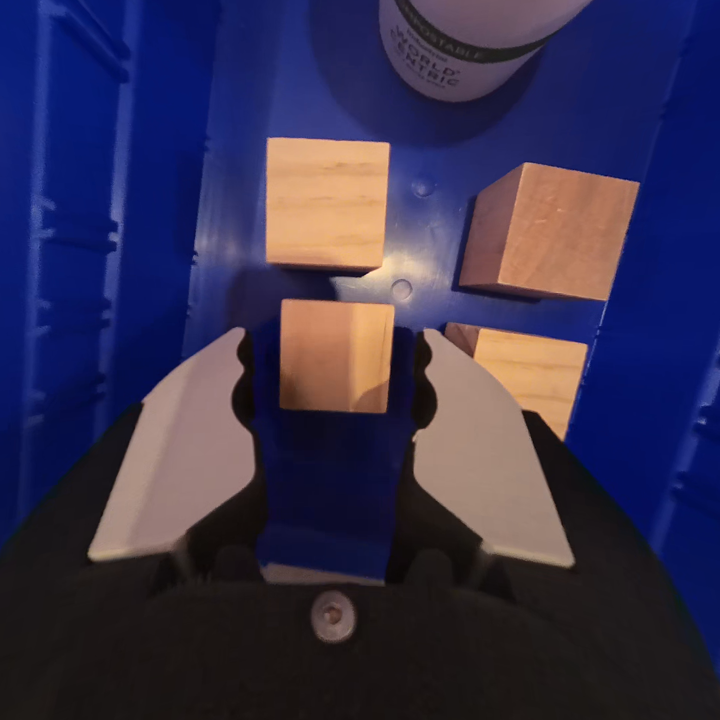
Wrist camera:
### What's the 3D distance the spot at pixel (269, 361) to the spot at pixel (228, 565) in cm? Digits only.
11.5

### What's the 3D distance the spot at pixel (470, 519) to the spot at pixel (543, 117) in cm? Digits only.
16.5

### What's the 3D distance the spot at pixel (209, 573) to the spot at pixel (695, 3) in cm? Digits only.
25.4

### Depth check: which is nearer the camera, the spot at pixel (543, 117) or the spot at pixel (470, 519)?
spot at pixel (470, 519)

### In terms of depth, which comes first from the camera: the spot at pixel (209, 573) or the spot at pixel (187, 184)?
spot at pixel (209, 573)

